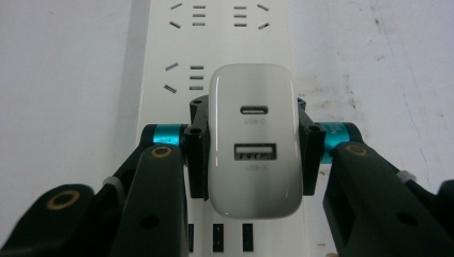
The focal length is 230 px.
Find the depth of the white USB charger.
8.8 centimeters

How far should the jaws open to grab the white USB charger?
3.3 centimeters

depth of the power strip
13.6 centimeters

